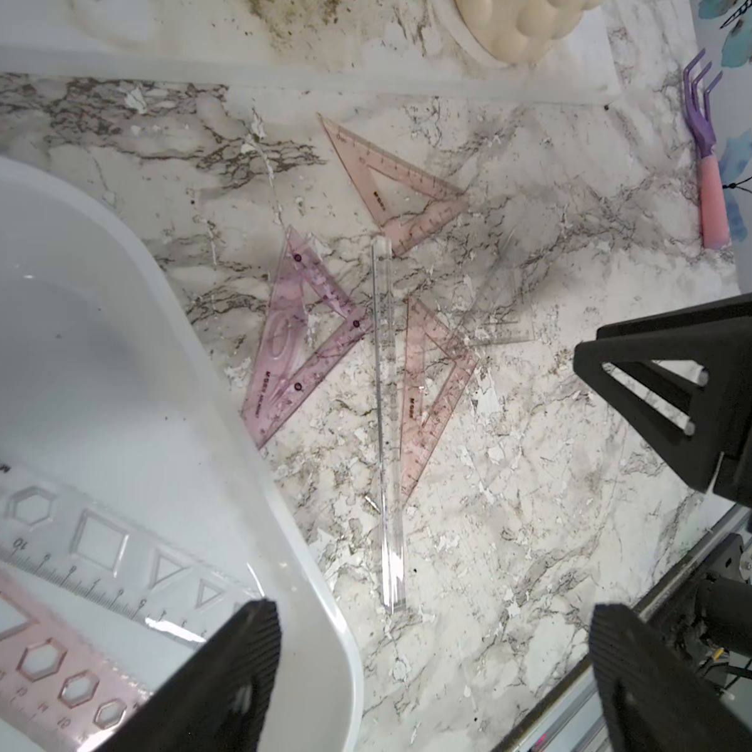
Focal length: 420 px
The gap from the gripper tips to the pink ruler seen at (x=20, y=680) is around 18 cm.
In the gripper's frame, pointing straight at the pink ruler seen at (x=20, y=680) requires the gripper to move down.
